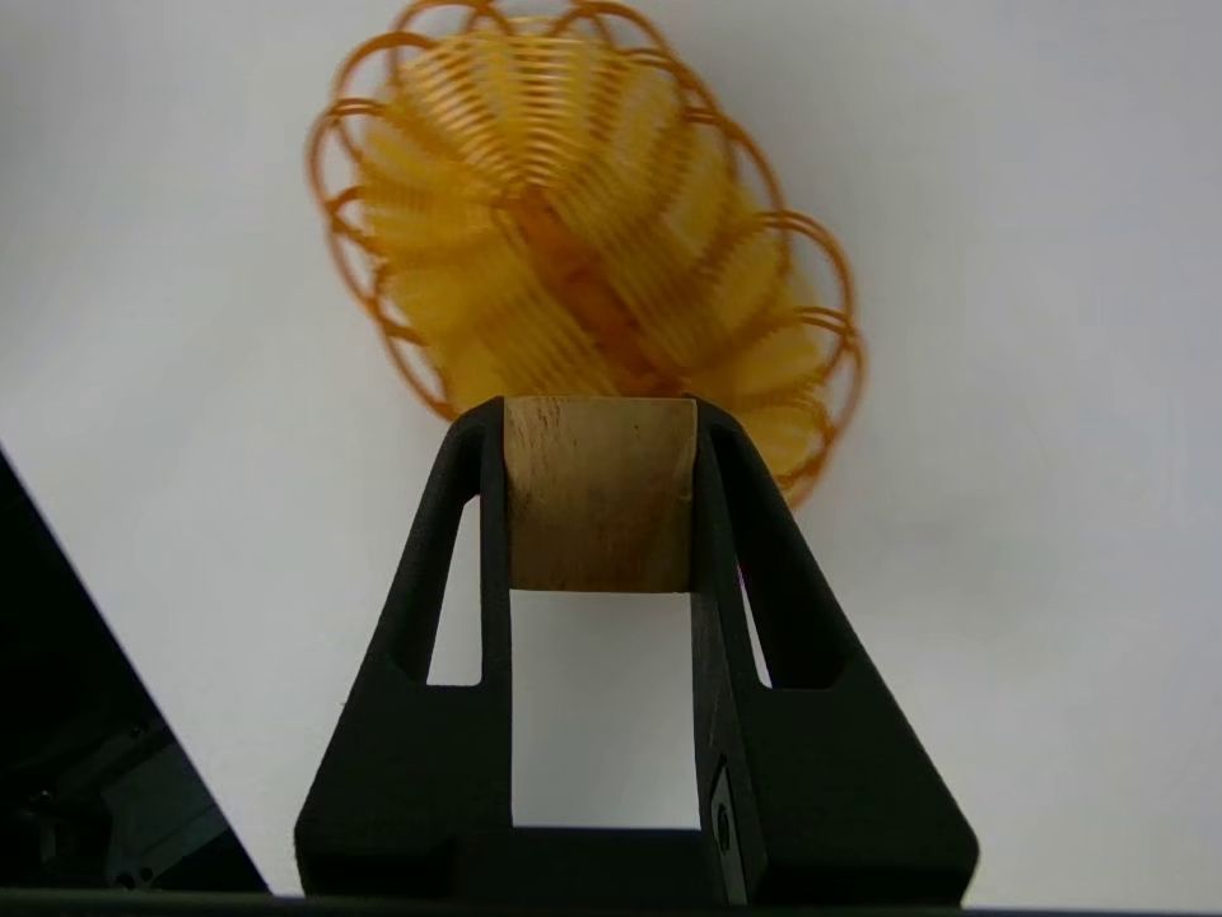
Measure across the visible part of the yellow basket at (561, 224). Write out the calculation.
Physical size: about 19.9 cm
Opposite edges: (309, 155), (851, 290)
Size in pixels = sqrt((851 - 309)^2 + (290 - 155)^2) = 559 px
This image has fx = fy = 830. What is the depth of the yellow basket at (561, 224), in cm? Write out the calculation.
Depth = focal length * physical size / size in pixels = 830 * 19.9 / 559 = 29.5 cm
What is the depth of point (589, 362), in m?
0.265
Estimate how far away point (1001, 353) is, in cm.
27.8
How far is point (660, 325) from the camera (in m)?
0.264
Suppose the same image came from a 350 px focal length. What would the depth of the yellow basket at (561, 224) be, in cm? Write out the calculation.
Depth = focal length * physical size / size in pixels = 350 * 19.9 / 559 = 12.5 cm
